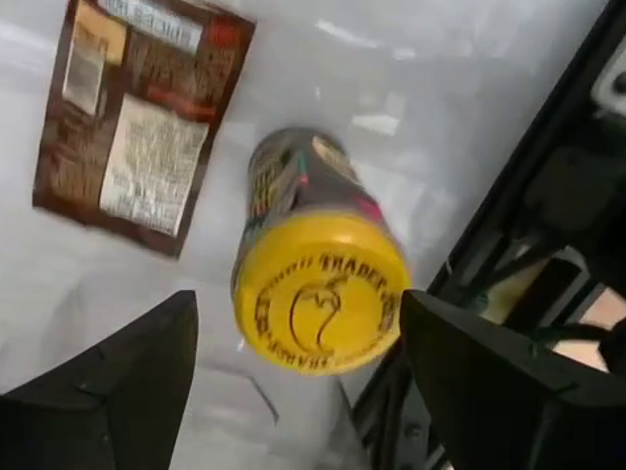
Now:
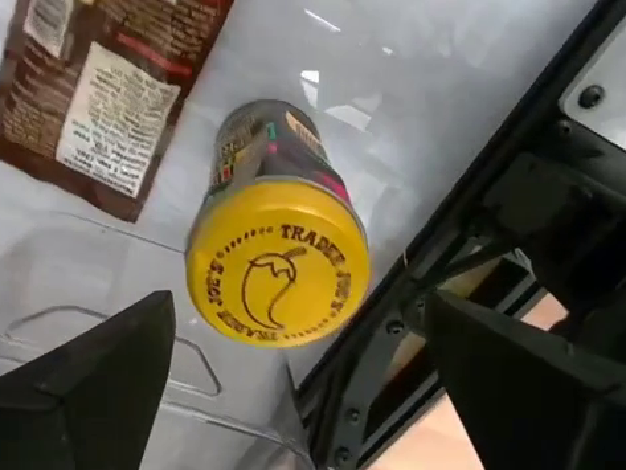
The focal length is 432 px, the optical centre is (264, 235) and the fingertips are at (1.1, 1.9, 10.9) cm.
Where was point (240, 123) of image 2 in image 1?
[269, 155]
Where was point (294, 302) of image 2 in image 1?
[340, 329]
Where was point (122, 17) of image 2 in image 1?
[148, 72]
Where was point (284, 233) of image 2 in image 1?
[325, 264]
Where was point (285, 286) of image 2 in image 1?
[330, 315]
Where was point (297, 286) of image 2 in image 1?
[342, 314]
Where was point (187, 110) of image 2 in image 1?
[217, 148]
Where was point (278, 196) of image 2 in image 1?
[314, 228]
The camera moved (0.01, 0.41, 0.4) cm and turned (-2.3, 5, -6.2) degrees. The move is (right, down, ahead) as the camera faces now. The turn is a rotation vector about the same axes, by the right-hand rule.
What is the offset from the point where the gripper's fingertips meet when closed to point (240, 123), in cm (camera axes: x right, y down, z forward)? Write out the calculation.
Same point in image 1: (269, 155)
Lens distortion: small
With the camera's turn undone = (269, 155) rotated by (2.3, -5, 6.2) degrees = (241, 136)
Parallax in y = 136 - 123 = 13 px
Pixels from centre = 136 - 235 = -99 px
Depth = (focal length * move down - pixels from centre * move ahead) / parallax = (432 * 0.41 - (-99) * 0.4) / 13 = (177.12 - (-39.6)) / 13 = 216.72 / 13 = 16.7 cm
Right of the camera = (x - centre x) * depth / focal length = (240 - 264) * 16.7 / 432 = -0.9 cm
Down from the camera = (y - centre y) * depth / focal length = (123 - 235) * 16.7 / 432 = -4.3 cm
From the fingertips = (right, down, depth) - fingertips = (-0.9, -4.3, 16.7) - (1.1, 1.9, 10.9) = (-2.0, -6.2, 5.8) cm
If I closed now, would that point be between the fingertips? no
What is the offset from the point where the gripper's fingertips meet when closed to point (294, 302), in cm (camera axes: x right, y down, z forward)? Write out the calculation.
Same point in image 1: (340, 329)
Lens distortion: small
With the camera's turn undone = (340, 329) rotated by (2.3, -5, 6.2) degrees = (292, 316)
Parallax in y = 316 - 302 = 14 px
Pixels from centre = 316 - 235 = 81 px
Depth = (focal length * move down - pixels from centre * move ahead) / parallax = (432 * 0.41 - 81 * 0.4) / 14 = (177.12 - 32.4) / 14 = 144.72 / 14 = 10.3 cm
Right of the camera = (x - centre x) * depth / focal length = (294 - 264) * 10.3 / 432 = 0.7 cm
Down from the camera = (y - centre y) * depth / focal length = (302 - 235) * 10.3 / 432 = 1.6 cm
From the fingertips = (right, down, depth) - fingertips = (0.7, 1.6, 10.3) - (1.1, 1.9, 10.9) = (-0.4, -0.3, -0.6) cm
If I closed now, would that point be between the fingertips? yes
